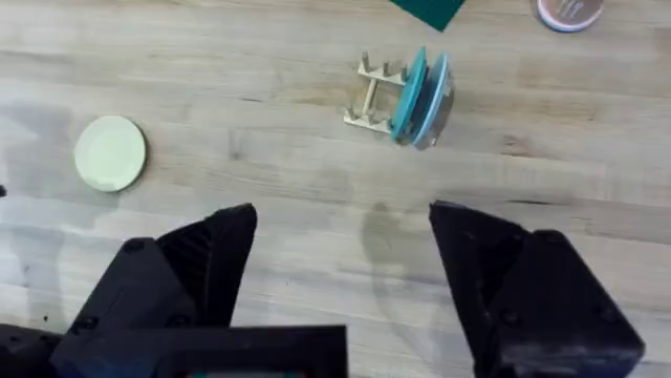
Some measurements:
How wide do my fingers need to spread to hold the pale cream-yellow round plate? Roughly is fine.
The width of the pale cream-yellow round plate is 12 centimeters.
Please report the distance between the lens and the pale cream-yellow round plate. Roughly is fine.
The camera's distance to the pale cream-yellow round plate comes out to 58 centimeters.
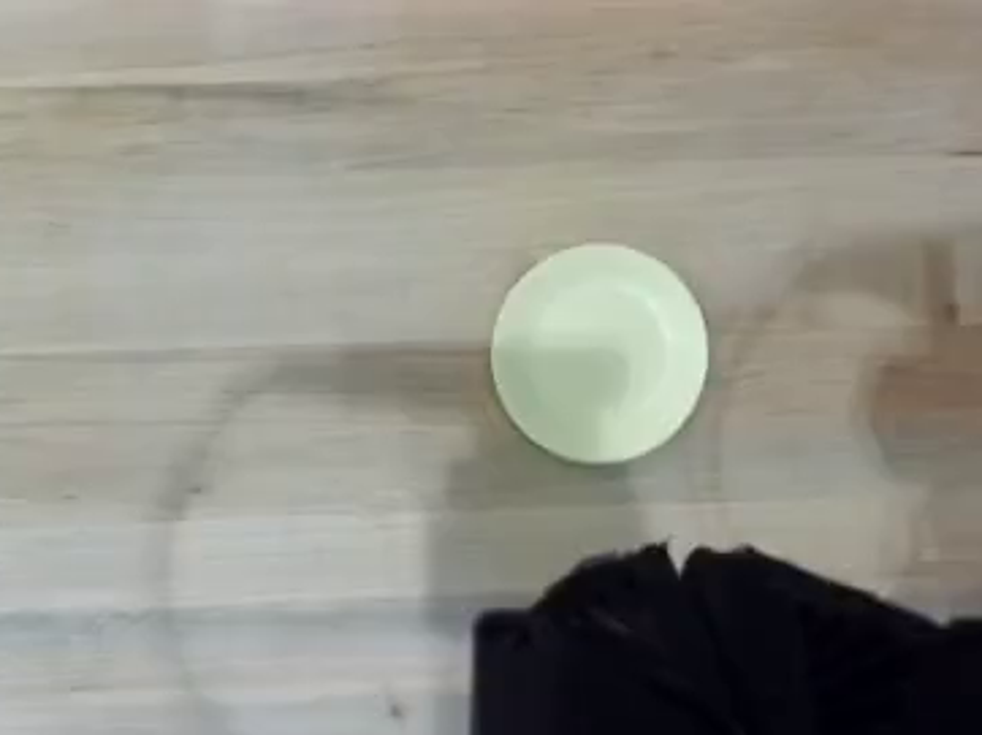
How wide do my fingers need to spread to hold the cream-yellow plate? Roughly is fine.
The width of the cream-yellow plate is 11 centimeters.
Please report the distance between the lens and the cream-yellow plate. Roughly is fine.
The camera's distance to the cream-yellow plate comes out to 53 centimeters.
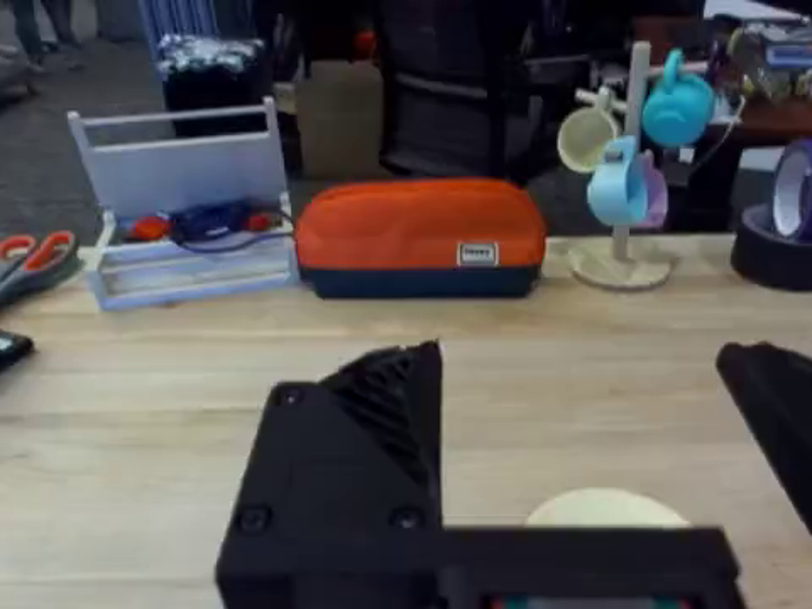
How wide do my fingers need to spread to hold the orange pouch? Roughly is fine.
The width of the orange pouch is 11 centimeters.
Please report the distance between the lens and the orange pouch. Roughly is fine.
The camera's distance to the orange pouch comes out to 56 centimeters.
